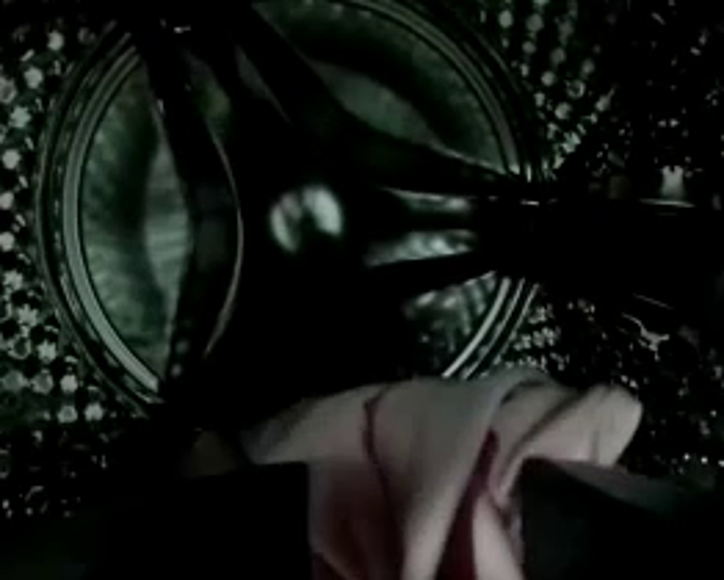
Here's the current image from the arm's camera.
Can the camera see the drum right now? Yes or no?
Yes
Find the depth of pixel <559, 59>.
31.4 centimeters
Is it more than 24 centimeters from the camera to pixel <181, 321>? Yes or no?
Yes
